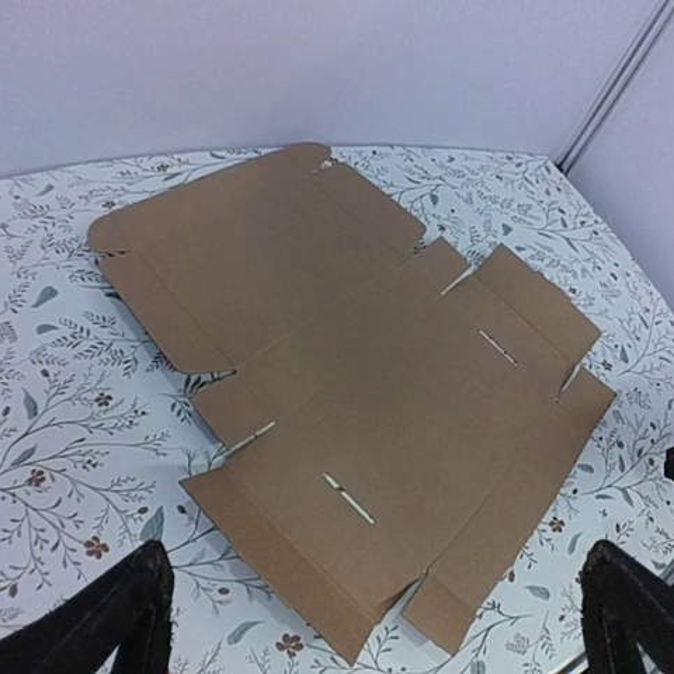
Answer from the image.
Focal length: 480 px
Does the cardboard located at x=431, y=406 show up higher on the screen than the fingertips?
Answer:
yes
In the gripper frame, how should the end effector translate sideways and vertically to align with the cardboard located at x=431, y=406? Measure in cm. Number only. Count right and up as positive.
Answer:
5.3, -17.7
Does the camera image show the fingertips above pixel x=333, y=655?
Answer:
yes
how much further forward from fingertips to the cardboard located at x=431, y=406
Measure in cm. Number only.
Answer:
32.9
